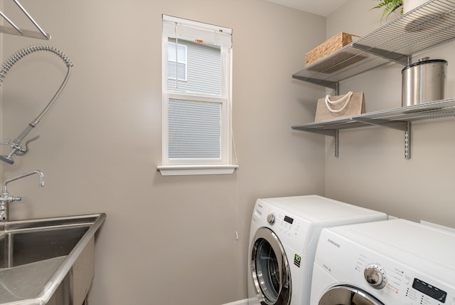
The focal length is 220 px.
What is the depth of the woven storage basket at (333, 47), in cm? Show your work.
Endpoints: (305, 65), (358, 36)
Actual size ≈ 43.8 cm
Apparent size = √((358 - 305)² + (65 - 36)²) = 60 px
Depth = focal length · actual size / apparent size = 220 · 43.8 / 60 = 160.6 cm
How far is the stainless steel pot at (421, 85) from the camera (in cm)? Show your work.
Endpoints: (425, 57), (425, 103)
Actual size ≈ 23.2 cm
Apparent size = 103 - 57 = 46 px
Depth = focal length · actual size / apparent size = 220 · 23.2 / 46 = 111.0 cm
